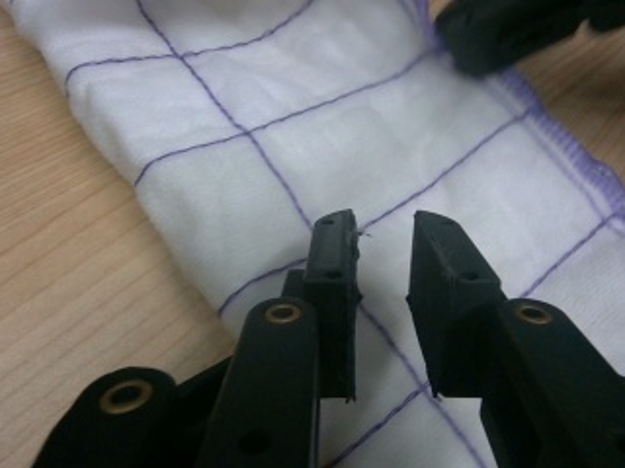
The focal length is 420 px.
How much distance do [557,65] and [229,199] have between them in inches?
6.48

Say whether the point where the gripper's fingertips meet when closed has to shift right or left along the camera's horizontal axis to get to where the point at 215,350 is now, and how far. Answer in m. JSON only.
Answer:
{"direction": "left", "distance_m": 0.044}

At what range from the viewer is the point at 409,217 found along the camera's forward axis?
14.0 cm

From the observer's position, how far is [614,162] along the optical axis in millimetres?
161

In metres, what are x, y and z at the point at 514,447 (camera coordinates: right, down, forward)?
(0.029, 0.031, 0.059)

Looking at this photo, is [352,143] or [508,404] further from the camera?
[352,143]

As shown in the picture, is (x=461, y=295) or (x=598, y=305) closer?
(x=461, y=295)

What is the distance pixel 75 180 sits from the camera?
0.137 meters

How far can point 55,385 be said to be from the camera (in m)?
0.109

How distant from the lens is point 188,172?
0.415 feet

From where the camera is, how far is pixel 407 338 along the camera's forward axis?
0.120m

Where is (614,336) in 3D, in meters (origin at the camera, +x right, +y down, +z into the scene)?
(0.094, 0.032, 0.124)

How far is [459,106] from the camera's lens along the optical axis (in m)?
0.167

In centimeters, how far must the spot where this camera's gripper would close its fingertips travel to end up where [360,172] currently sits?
4.5

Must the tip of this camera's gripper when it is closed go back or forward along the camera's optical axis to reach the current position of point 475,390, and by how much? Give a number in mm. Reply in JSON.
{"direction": "back", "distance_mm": 38}

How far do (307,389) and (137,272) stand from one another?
3.33 inches

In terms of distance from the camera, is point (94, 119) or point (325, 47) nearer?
point (94, 119)

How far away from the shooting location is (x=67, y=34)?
0.476ft

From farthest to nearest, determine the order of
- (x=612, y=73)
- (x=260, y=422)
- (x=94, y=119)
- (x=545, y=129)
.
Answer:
(x=612, y=73)
(x=545, y=129)
(x=94, y=119)
(x=260, y=422)

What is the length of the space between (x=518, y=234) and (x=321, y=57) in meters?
0.103

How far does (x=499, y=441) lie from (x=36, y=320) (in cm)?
11.5

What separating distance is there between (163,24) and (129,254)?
0.088m

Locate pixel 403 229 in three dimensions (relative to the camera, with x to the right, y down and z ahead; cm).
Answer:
(3.0, -0.2, 13.8)

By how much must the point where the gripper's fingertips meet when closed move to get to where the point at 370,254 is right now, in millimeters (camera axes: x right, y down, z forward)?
(0, 0, 21)

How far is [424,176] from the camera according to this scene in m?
0.149

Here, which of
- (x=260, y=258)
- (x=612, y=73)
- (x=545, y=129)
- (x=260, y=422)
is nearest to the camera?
(x=260, y=422)
